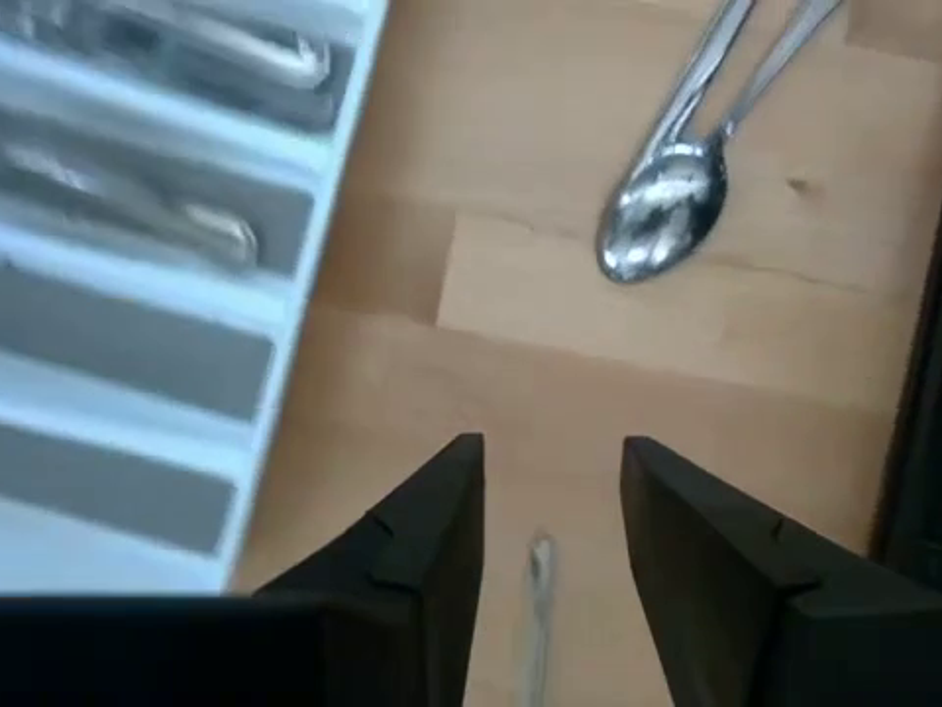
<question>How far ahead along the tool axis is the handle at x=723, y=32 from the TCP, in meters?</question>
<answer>The fingertips would draw even with the handle at x=723, y=32 after a forward move of 0.183m.</answer>
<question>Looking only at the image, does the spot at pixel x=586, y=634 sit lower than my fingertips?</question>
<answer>Yes.</answer>
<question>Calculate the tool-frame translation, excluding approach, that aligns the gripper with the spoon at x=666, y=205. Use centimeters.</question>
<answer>The sideways and vertical offset from the gripper's axis to the spoon at x=666, y=205 is 5.3cm to the right and 2.2cm up.</answer>
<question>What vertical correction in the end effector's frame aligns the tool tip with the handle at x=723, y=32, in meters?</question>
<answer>The gripper's vertical error to the handle at x=723, y=32, expressed in its own frame, is 0.086m up.</answer>
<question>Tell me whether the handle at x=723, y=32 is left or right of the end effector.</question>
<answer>Aligning the TCP with the handle at x=723, y=32 requires a shift to the right.</answer>
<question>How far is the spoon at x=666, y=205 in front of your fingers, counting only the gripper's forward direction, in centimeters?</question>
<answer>The remaining forward travel before the fingers are even with the spoon at x=666, y=205 is 15.6cm.</answer>
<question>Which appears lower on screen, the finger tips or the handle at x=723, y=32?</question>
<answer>The finger tips are lower in the 2D image.</answer>
